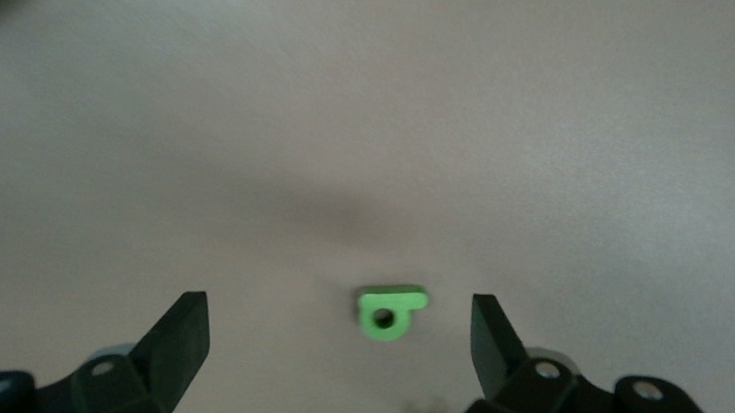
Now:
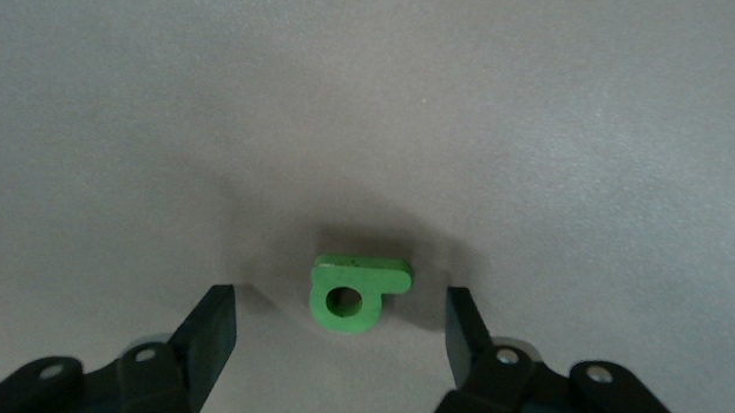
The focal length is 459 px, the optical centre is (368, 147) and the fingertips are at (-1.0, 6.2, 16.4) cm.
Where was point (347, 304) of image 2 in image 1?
[385, 319]
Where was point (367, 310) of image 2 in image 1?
[400, 322]
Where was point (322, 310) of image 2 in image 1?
[370, 326]
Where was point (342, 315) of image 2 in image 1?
[384, 327]
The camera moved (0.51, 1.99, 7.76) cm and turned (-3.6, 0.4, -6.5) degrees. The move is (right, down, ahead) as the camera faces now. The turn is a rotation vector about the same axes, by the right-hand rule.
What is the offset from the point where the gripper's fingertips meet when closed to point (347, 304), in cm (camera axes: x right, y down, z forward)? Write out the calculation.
Same point in image 1: (385, 319)
Lens distortion: small
With the camera's turn undone = (385, 319) rotated by (3.6, -0.4, 6.5) degrees = (364, 287)
Shift in x = 364 - 347 = 17 px
Pixels from centre = 364 - 368 = -4 px
Depth = (focal length × move right - pixels from centre × move ahead) / shift = (459 × 0.51 - (-4) × 7.76) / 17 = (234.09 - (-31.04)) / 17 = 265.13 / 17 = 15.6 cm
Right of the camera = (x - centre x) × depth / focal length = (347 - 368) × 15.6 / 459 = -0.7 cm
Down from the camera = (y - centre y) × depth / focal length = (304 - 147) × 15.6 / 459 = 5.3 cm
From the fingertips = (right, down, depth) - fingertips = (-0.7, 5.3, 15.6) - (-1.0, 6.2, 16.4) = (0.3, -0.9, -0.8) cm
If I closed now, would that point be between the fingertips? yes
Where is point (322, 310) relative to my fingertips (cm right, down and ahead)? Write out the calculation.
Same point in image 1: (370, 326)
Lens distortion: small
With the camera's turn undone = (370, 326) rotated by (3.6, -0.4, 6.5) degrees = (349, 293)
Shift in x = 349 - 322 = 27 px
Pixels from centre = 349 - 368 = -19 px
Depth = (focal length × move right - pixels from centre × move ahead) / shift = (459 × 0.51 - (-19) × 7.76) / 27 = (234.09 - (-147.44)) / 27 = 381.53 / 27 = 14.1 cm
Right of the camera = (x - centre x) × depth / focal length = (322 - 368) × 14.1 / 459 = -1.4 cm
Down from the camera = (y - centre y) × depth / focal length = (310 - 147) × 14.1 / 459 = 5.0 cm
From the fingertips = (right, down, depth) - fingertips = (-1.4, 5.0, 14.1) - (-1.0, 6.2, 16.4) = (-0.4, -1.2, -2.3) cm
If I closed now, would that point be between the fingertips? maybe
